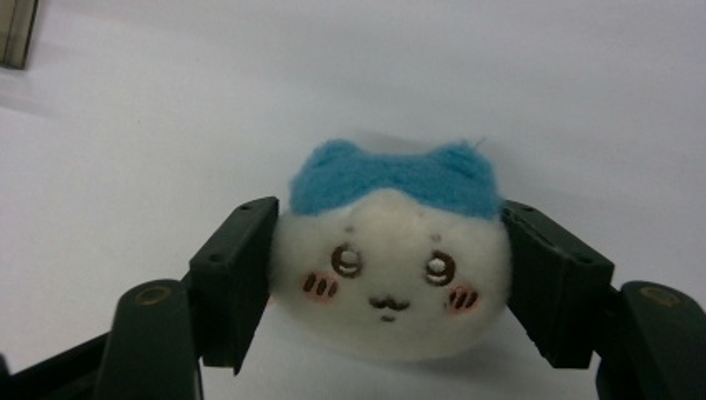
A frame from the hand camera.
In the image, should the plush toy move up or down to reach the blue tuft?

Up.

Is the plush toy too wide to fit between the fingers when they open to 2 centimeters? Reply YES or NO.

YES.

